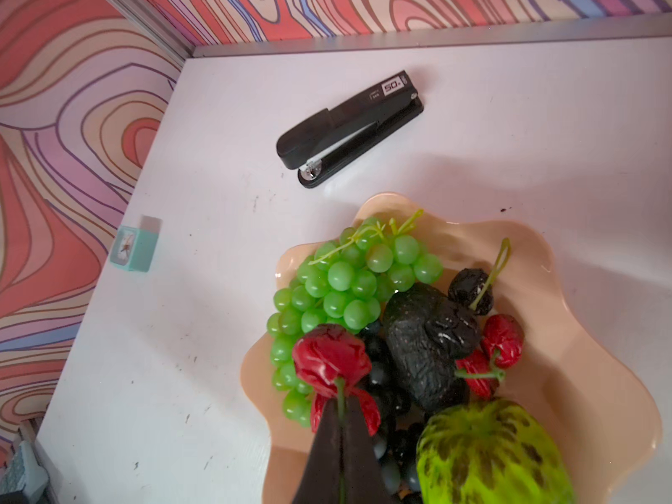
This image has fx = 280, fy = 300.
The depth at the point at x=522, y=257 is 6.6 inches.
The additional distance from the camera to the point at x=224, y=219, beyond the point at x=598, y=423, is 9.9 inches.
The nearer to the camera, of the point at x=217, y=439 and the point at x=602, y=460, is the point at x=602, y=460.
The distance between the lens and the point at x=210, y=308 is 14.6 inches.
